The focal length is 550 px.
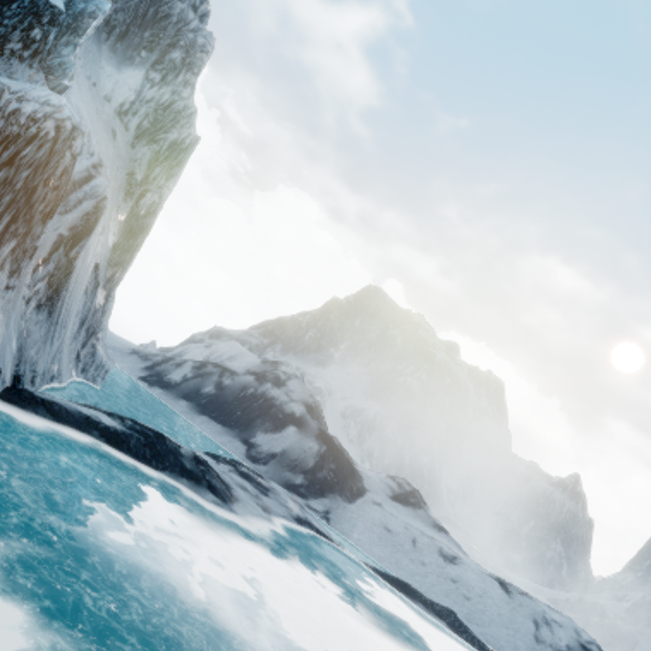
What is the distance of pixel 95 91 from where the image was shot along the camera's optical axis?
69.8 ft

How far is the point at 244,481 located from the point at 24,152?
15193 millimetres

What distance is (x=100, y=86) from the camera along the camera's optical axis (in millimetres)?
21780

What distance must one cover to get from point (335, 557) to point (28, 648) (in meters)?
17.9

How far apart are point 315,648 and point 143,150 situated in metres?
19.7

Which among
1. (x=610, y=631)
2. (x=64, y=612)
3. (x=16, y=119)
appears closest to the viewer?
(x=64, y=612)

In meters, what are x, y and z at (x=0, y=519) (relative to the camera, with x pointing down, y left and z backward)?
(2.76, 4.65, -8.59)

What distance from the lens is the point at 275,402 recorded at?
120 feet

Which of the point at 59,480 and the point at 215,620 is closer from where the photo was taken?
the point at 215,620

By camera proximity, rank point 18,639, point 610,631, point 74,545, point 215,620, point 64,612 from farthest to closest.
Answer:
point 610,631 > point 215,620 > point 74,545 > point 64,612 > point 18,639

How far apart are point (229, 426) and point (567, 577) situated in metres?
64.6

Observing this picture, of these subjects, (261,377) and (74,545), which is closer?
(74,545)

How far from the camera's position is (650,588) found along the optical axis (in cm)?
7368

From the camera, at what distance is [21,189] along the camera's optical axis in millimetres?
11714

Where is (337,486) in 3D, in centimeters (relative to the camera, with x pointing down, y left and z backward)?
(919, -86, -3263)

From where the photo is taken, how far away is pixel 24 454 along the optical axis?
38.6 feet

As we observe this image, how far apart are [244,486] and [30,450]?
10.5m

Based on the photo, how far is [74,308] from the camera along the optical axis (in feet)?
65.9

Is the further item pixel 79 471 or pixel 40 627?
pixel 79 471

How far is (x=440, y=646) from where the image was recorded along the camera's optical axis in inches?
779

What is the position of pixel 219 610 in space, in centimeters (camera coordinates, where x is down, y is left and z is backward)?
(514, 188, -1063)

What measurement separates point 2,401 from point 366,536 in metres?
21.6

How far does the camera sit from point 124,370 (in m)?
36.9
